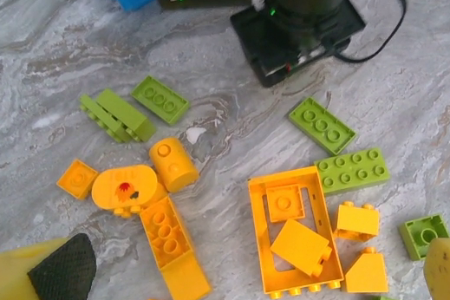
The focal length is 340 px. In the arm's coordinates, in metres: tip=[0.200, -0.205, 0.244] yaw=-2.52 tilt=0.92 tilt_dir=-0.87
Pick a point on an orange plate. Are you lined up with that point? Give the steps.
Orange plate: at (263, 258)
Spot straight below the gripper: (282, 288)
Offset right in the picture ≈ -0.016 m
Offset up in the picture ≈ 0.024 m
Picture right, in the arm's axes = (cos(yaw), sin(yaw)) = (cos(-2.52), sin(-2.52)) = (-0.813, -0.582)
Picture up, in the arm's axes = (-sin(yaw), cos(yaw)) = (0.582, -0.813)
Move = offset right × picture right + offset up × picture up = -0.016 × (-0.813, -0.582) + 0.024 × (0.582, -0.813) = (0.027, -0.010) m
Target = tip + move = (0.200, -0.205) + (0.027, -0.010) = (0.227, -0.215) m
Length of the move = √(0.027² + (-0.010)²) = 0.029 m
Lined up (within 0.02 m)? 0.029 ≥ 0.02, so no
